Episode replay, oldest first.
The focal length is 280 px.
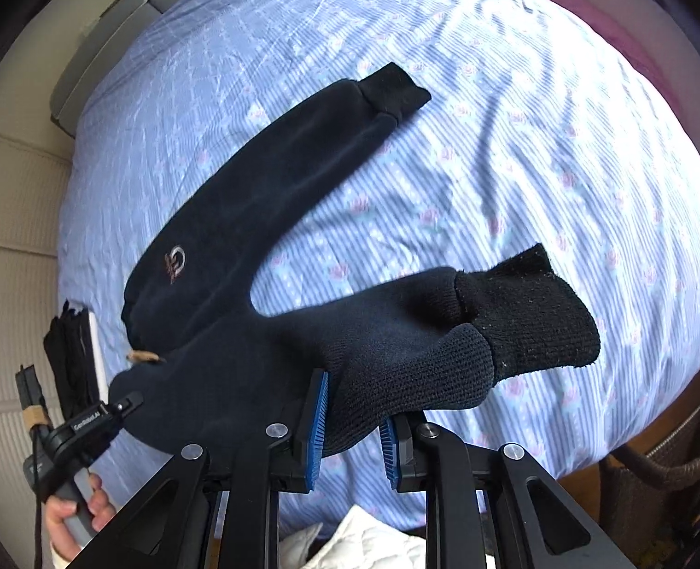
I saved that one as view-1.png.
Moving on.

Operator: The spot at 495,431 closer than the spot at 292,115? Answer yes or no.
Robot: Yes
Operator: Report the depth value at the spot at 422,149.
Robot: Roughly 25.8 cm.
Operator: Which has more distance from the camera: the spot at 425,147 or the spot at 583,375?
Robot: The spot at 425,147 is deeper.
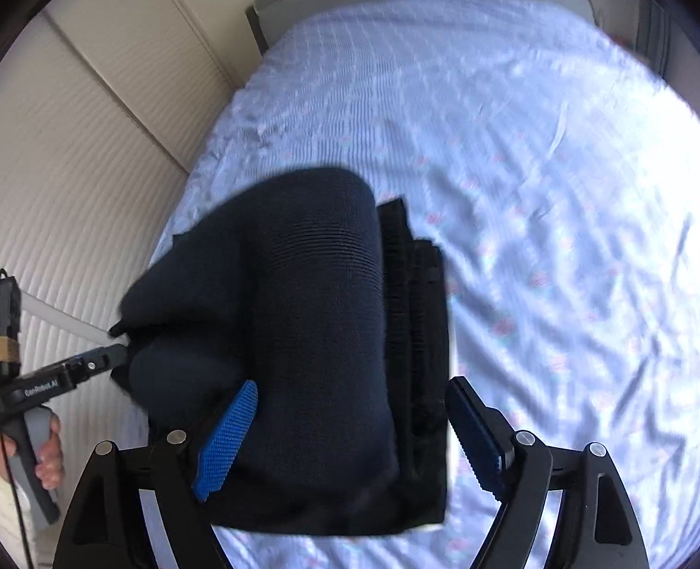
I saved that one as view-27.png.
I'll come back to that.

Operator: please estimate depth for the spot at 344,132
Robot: About 42.9 cm from the camera.
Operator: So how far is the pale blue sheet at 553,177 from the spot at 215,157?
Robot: Somewhere around 68.5 cm.
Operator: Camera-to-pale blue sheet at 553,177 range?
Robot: Estimated at 28.2 cm.
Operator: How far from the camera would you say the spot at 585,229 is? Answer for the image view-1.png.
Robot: Approximately 19.8 cm.
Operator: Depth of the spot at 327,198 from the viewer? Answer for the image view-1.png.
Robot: Depth: 28.6 cm.
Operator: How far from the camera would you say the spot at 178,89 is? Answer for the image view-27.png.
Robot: Roughly 107.0 cm.
